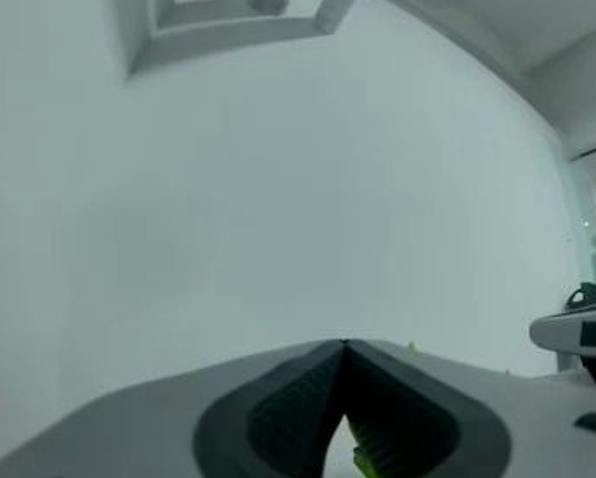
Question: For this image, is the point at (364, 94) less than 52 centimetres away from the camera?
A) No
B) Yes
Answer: A

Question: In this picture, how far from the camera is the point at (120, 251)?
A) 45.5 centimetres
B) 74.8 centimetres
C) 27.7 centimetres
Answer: A

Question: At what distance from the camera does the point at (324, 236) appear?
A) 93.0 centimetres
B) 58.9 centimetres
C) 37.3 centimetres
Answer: B

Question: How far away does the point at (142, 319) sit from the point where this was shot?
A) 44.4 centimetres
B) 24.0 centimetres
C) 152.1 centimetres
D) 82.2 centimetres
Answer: A

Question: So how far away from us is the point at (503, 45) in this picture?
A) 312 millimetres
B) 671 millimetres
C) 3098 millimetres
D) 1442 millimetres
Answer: D

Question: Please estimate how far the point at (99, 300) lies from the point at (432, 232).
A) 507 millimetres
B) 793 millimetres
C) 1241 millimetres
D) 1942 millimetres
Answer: B

